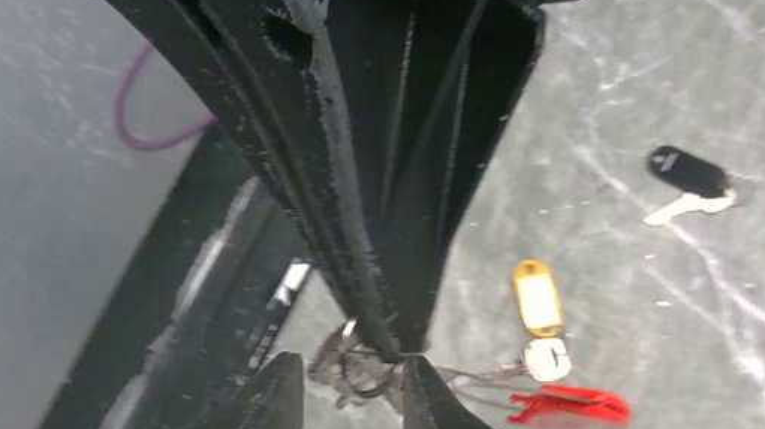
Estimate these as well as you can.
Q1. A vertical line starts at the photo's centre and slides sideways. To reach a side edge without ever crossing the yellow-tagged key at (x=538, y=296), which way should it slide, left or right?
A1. Left

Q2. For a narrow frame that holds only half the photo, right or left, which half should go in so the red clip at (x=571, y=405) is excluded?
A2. Left

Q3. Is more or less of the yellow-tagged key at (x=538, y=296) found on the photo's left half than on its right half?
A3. Less

